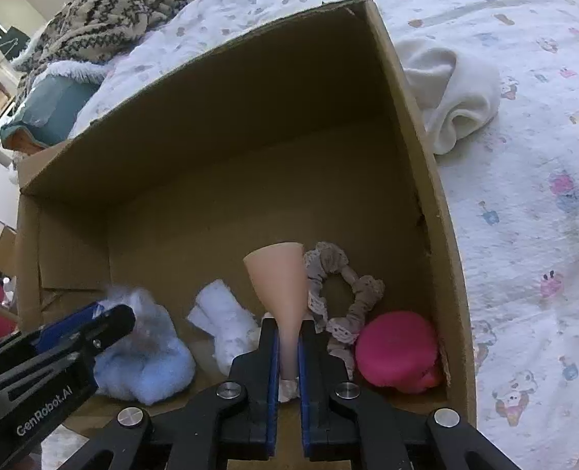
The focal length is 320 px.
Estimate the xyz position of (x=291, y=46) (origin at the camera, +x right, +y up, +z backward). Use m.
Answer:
(0.001, 0.085, -0.125)

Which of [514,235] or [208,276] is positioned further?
[208,276]

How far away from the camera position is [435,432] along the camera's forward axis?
5.8 centimetres

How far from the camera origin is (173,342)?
21.4cm

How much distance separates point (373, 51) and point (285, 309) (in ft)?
0.395

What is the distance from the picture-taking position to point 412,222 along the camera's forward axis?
0.180 m

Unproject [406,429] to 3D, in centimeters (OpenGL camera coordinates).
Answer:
(3.0, -4.8, -6.5)

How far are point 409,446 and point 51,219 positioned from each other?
29.4cm

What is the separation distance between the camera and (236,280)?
0.715ft

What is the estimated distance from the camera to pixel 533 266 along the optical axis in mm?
157

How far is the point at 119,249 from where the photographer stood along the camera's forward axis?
0.891 ft

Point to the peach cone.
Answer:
[283,285]

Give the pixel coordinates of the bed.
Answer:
(576, 202)

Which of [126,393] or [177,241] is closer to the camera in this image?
[126,393]

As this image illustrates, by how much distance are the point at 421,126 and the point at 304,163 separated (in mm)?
127

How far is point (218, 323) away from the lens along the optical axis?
0.195 meters

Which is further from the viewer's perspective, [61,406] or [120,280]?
[120,280]

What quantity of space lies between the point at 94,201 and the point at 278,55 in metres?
0.218

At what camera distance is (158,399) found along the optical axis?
18.9 cm
